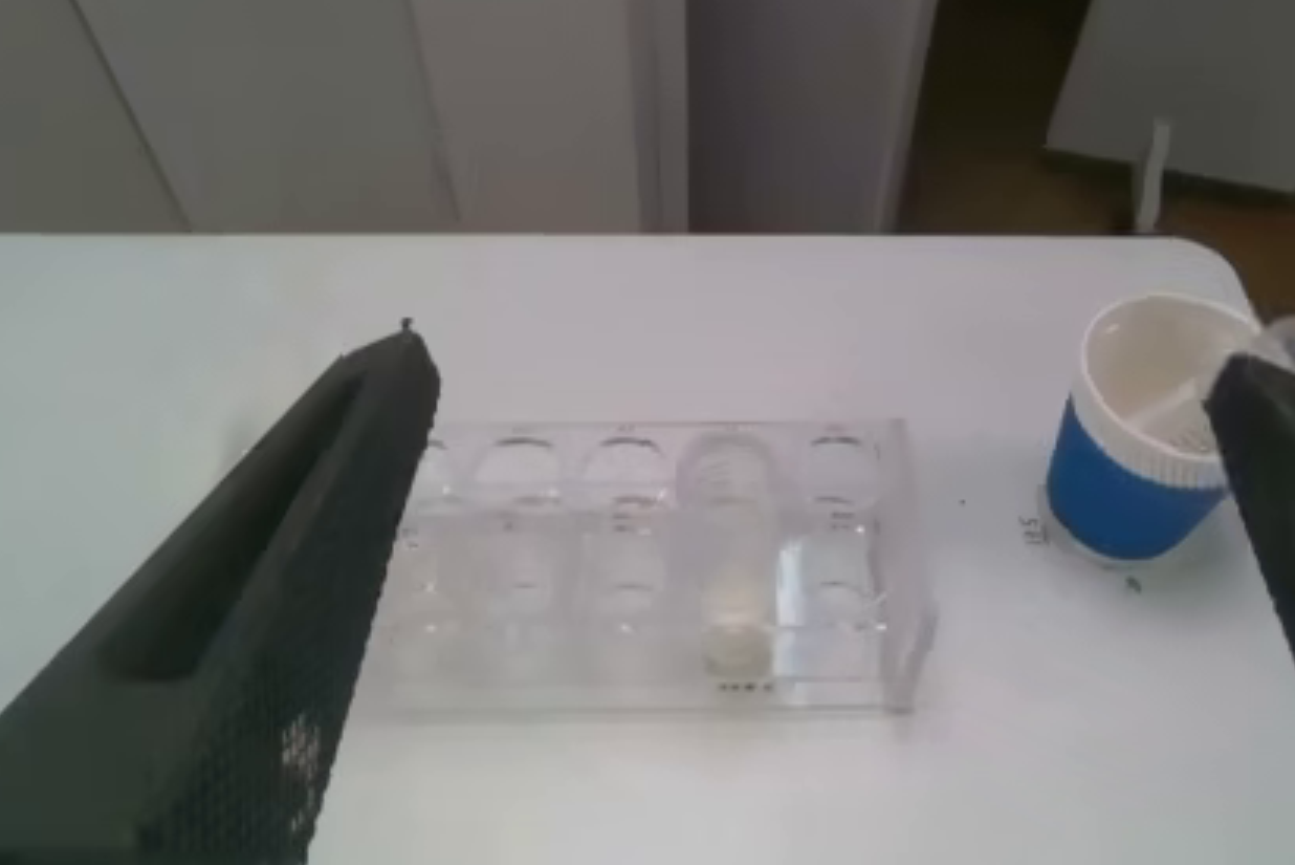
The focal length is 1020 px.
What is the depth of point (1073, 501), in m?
0.39
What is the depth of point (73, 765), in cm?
6.7
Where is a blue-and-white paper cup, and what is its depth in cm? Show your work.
Pixel: (1133, 485)
Opposite edges: (1121, 562), (1172, 297)
Size in pixels = √((1172 − 1121)² + (562 − 297)²) = 270 px
Actual size ≈ 10.3 cm
Distance = focal length × actual size / size in pixels = 1020 × 10.3 / 270 = 38.9 cm
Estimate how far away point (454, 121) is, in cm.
120.2
